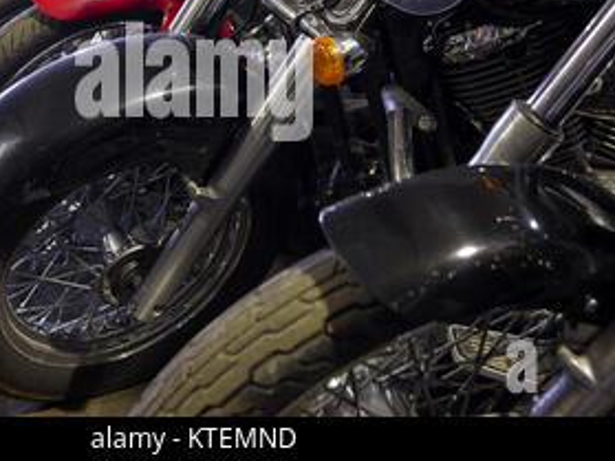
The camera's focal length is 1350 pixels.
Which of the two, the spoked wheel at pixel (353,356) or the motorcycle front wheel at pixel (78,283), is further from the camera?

motorcycle front wheel

